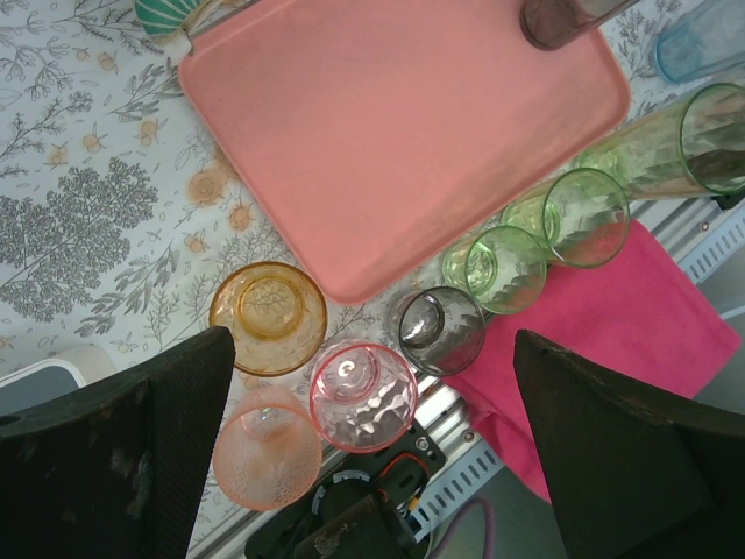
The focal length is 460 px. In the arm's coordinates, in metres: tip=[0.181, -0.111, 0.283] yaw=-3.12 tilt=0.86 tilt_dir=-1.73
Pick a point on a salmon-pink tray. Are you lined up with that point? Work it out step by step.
Salmon-pink tray: pixel (381, 125)
Going straight down, the gripper lands at: (324, 300)
Error right in the picture ≈ 0.061 m
Error up in the picture ≈ 0.157 m
Picture right, in the arm's axes = (cos(yaw), sin(yaw)) = (cos(-3.12), sin(-3.12)) = (-1.000, -0.022)
Picture up, in the arm's axes = (-sin(yaw), cos(yaw)) = (0.022, -1.000)
Move = error right × picture right + error up × picture up = 0.061 × (-1.000, -0.022) + 0.157 × (0.022, -1.000) = (-0.058, -0.158) m
New position = tip + move = (0.181, -0.111) + (-0.058, -0.158) = (0.123, -0.269) m
Length of the move = √((-0.058)² + (-0.158)²) = 0.168 m
Lined up (within 0.02 m)? 0.168 ≥ 0.02, so no
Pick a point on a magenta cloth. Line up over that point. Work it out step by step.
Magenta cloth: pixel (632, 315)
Going straight down, the gripper lands at: (324, 300)
Error right in the picture ≈ 0.306 m
Error up in the picture ≈ -0.024 m
Picture right, in the arm's axes = (cos(yaw), sin(yaw)) = (cos(-3.12), sin(-3.12)) = (-1.000, -0.022)
Picture up, in the arm's axes = (-sin(yaw), cos(yaw)) = (0.022, -1.000)
Move = error right × picture right + error up × picture up = 0.306 × (-1.000, -0.022) + (-0.024) × (0.022, -1.000) = (-0.307, 0.017) m
New position = tip + move = (0.181, -0.111) + (-0.307, 0.017) = (-0.126, -0.094) m
Length of the move = √((-0.307)² + 0.017²) = 0.307 m
Lined up before moving (within 0.02 m)? 0.307 ≥ 0.02, so no
